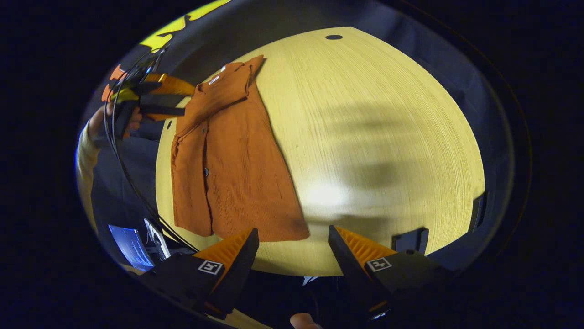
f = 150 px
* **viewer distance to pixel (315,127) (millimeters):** 223
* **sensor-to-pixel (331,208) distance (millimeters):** 194
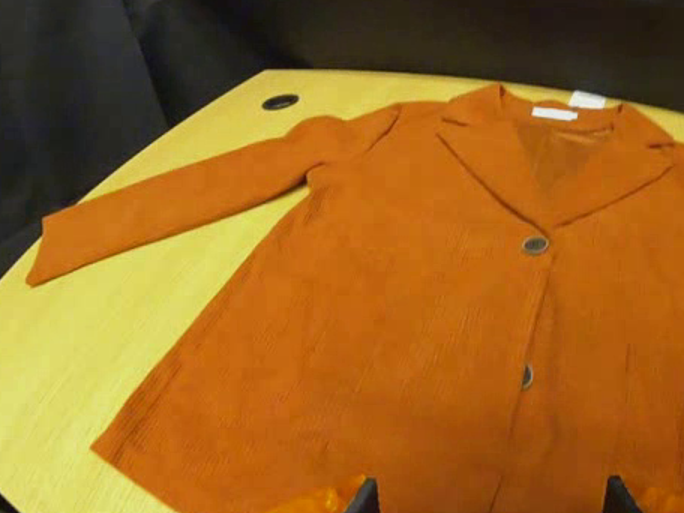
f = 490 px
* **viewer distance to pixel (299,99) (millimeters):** 683
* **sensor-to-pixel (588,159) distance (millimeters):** 435
